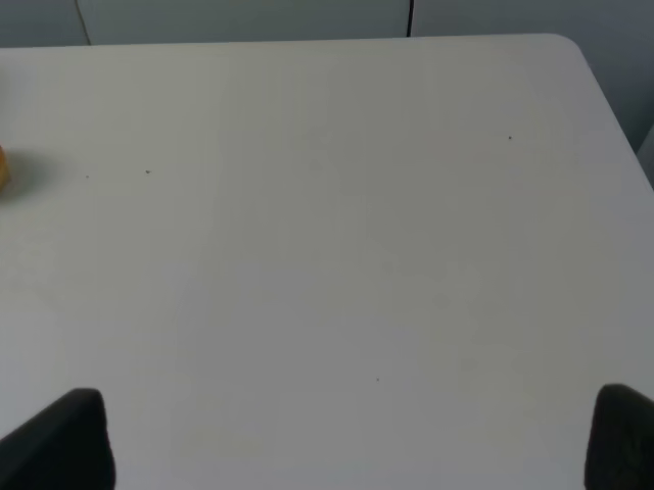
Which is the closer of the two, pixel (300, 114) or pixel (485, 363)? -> pixel (485, 363)
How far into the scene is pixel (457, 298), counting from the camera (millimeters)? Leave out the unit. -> 441
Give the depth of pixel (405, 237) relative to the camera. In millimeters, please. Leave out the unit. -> 477
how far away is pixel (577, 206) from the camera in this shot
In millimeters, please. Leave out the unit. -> 503
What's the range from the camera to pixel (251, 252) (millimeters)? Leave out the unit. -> 464
